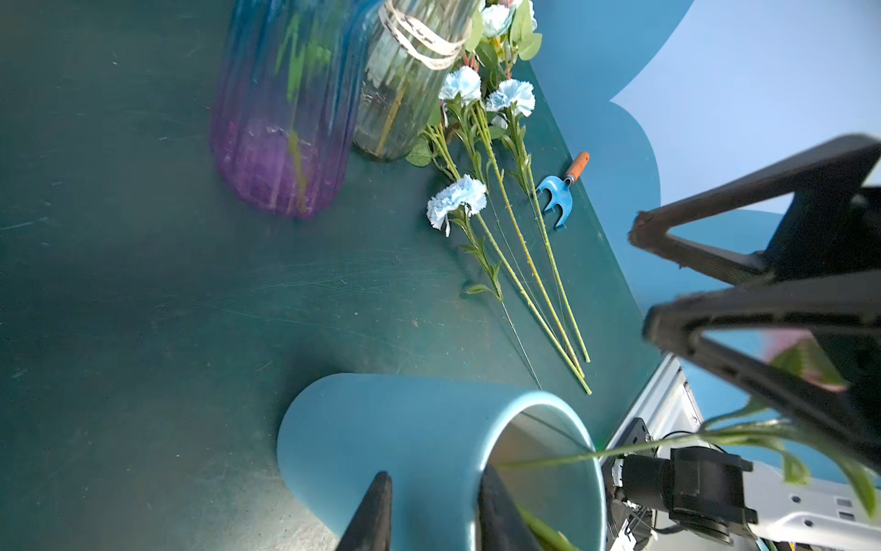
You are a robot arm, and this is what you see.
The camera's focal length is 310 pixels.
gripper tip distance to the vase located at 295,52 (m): 0.195
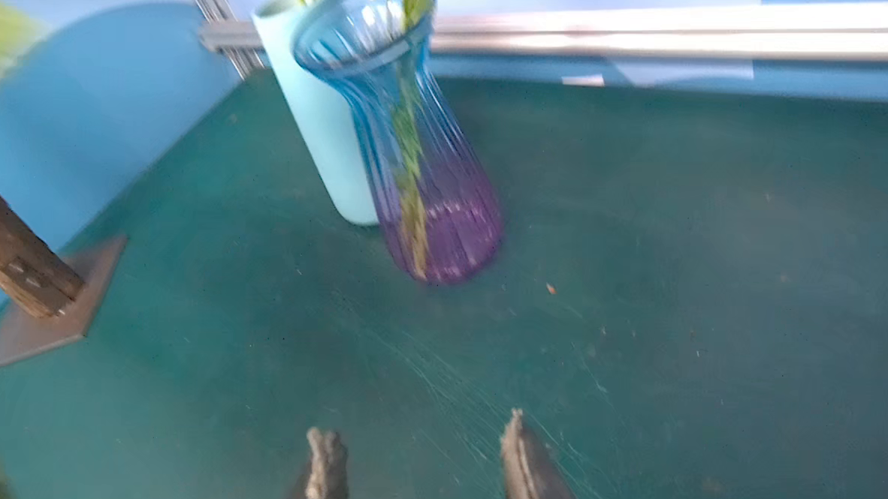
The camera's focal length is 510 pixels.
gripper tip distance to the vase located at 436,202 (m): 0.299
